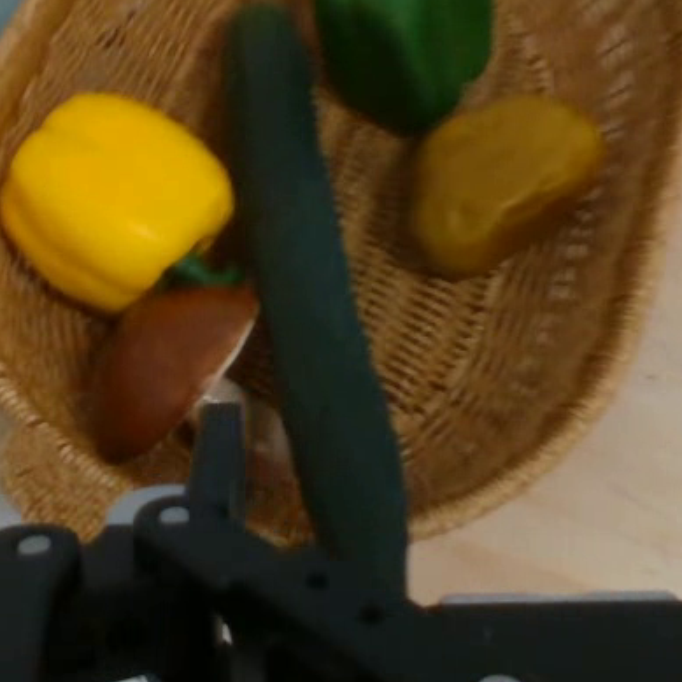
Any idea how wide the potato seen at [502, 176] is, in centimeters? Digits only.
6.3
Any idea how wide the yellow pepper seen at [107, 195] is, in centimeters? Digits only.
7.8
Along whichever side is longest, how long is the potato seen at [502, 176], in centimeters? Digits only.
8.9
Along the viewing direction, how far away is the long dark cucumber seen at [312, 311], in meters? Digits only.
0.374
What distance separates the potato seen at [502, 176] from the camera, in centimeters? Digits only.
42.3
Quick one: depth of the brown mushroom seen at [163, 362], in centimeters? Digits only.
36.6
